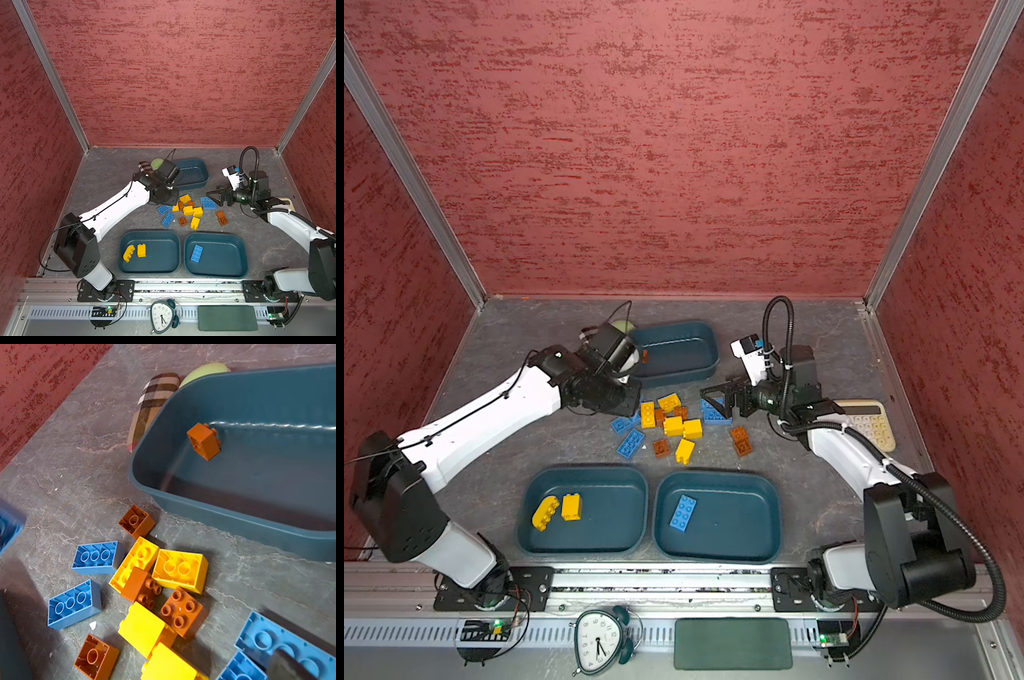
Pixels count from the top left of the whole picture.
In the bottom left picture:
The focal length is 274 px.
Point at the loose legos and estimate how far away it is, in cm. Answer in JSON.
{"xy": [180, 567], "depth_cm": 27.2}
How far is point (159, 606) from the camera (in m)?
0.284
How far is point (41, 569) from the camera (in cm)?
41.3
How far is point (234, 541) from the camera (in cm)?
27.9
